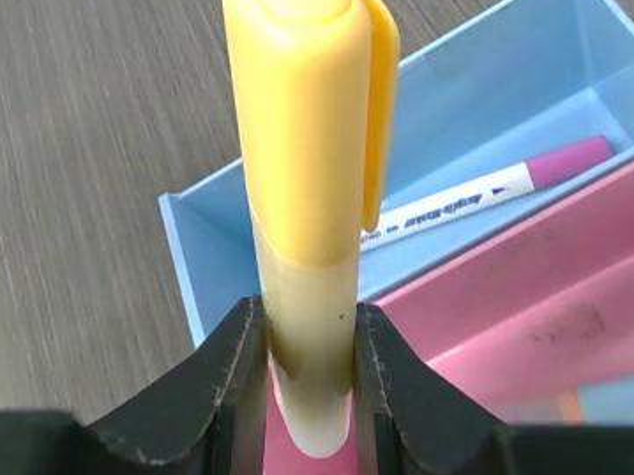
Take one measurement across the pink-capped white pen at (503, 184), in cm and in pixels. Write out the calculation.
Actual size ≈ 9.6 cm
Opposite edges: (377, 230), (610, 147)
Apparent size = √((610 - 377)² + (230 - 147)²) = 247 px
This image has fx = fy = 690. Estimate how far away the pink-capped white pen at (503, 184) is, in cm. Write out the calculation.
Distance = focal length · actual size / apparent size = 690 · 9.6 / 247 = 26.8 cm
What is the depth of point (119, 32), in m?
0.413
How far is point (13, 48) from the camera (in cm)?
45.0
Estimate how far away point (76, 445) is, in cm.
4.2
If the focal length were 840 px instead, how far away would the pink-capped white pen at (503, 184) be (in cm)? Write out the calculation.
Distance = focal length · actual size / apparent size = 840 · 9.6 / 247 = 32.6 cm
